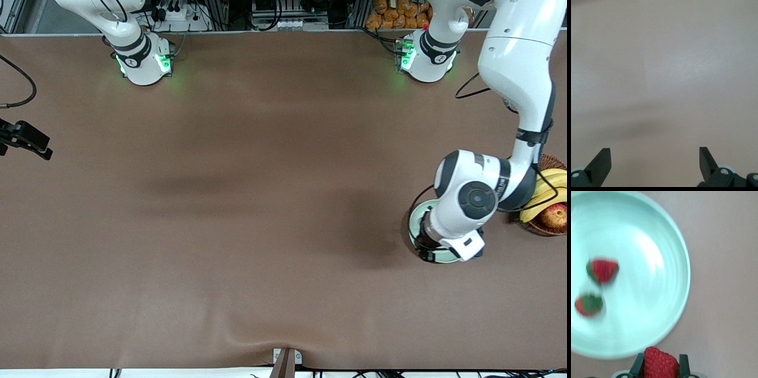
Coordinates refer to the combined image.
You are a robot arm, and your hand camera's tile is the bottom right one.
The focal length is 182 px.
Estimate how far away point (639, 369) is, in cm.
13.3
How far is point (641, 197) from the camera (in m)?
0.21
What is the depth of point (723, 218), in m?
0.23
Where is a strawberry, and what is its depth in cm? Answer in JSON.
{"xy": [660, 369], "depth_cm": 12.9}
